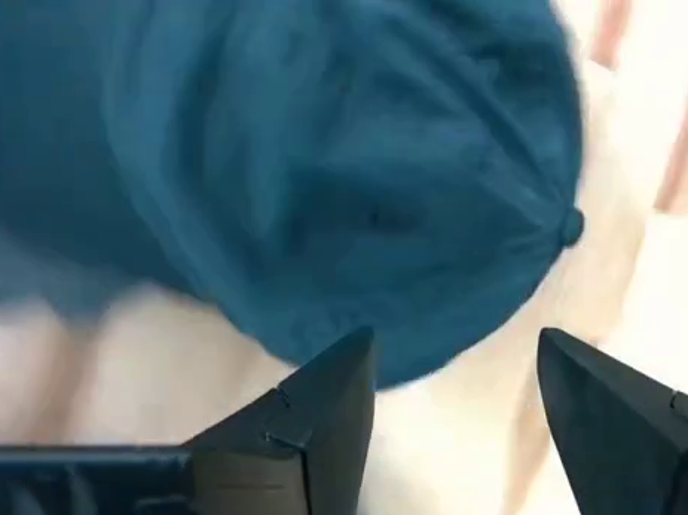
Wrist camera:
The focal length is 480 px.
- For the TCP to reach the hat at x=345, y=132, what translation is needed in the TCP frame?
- Left 2.8 cm; up 4.6 cm; forward 4.2 cm
